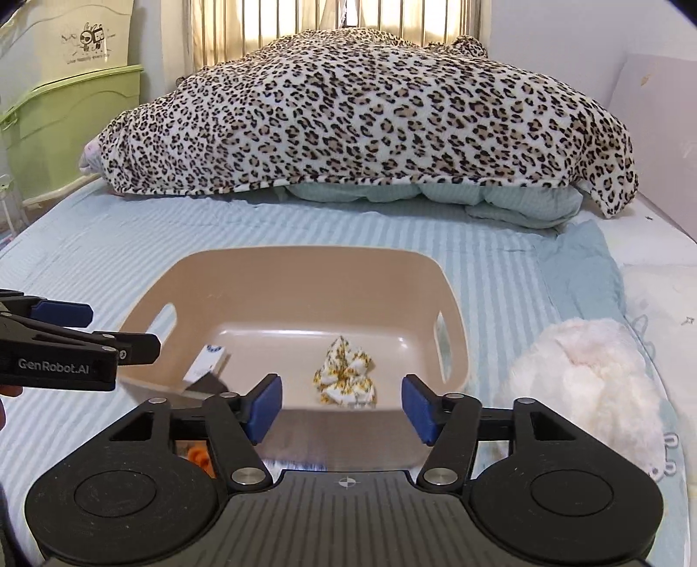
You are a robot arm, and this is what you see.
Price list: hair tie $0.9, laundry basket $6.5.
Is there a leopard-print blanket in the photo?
Yes, there is a leopard-print blanket at the back of the bed.
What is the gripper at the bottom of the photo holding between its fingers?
Nothing
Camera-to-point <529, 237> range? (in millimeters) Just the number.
603
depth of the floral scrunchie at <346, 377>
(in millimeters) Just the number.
334
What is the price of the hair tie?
The hair tie costs $0.9.
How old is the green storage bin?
Can't tell from the photo
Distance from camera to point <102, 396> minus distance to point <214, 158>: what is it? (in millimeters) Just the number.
-357
